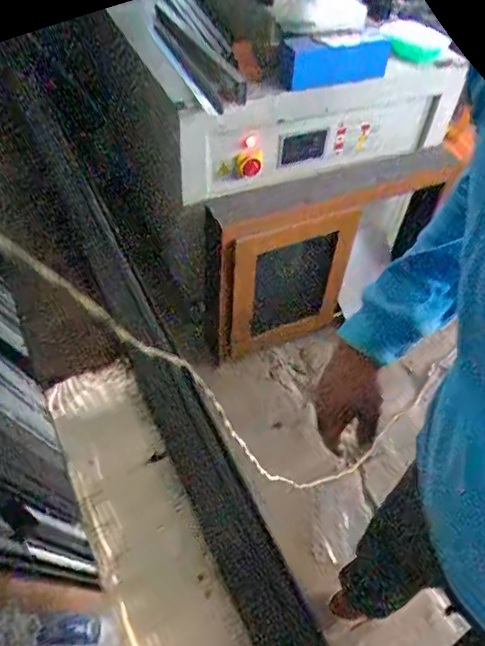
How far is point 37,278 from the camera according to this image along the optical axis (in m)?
0.79

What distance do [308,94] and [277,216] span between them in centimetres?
33.0

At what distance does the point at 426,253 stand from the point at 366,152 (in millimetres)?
1121

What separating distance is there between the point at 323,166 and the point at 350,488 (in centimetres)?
94.5

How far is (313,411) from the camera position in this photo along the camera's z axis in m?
1.59

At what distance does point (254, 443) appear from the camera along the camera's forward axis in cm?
150.1

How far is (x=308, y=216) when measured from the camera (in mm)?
1499

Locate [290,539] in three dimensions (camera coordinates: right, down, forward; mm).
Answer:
(125, 570, 1336)

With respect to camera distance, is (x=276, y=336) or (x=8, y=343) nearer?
(x=8, y=343)

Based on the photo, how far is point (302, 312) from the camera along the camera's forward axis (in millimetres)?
1683

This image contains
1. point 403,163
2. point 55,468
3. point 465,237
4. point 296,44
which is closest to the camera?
point 465,237

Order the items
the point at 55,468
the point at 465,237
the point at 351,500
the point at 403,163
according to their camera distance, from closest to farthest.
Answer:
1. the point at 465,237
2. the point at 55,468
3. the point at 351,500
4. the point at 403,163

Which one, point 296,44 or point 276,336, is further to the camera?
point 276,336

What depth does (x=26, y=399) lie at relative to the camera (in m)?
0.77

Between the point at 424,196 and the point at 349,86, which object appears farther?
the point at 424,196

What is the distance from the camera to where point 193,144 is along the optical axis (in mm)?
1327

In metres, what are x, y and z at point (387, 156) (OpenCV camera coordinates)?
(0.453, -0.518, 1.587)

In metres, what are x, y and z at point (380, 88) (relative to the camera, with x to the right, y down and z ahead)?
(0.402, -0.688, 1.487)

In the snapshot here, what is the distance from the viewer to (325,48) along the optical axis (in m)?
1.35

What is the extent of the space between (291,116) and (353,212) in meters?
0.38

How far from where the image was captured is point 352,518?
141.4cm

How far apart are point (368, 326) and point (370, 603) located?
32.89 inches

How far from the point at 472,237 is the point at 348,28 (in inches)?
44.72
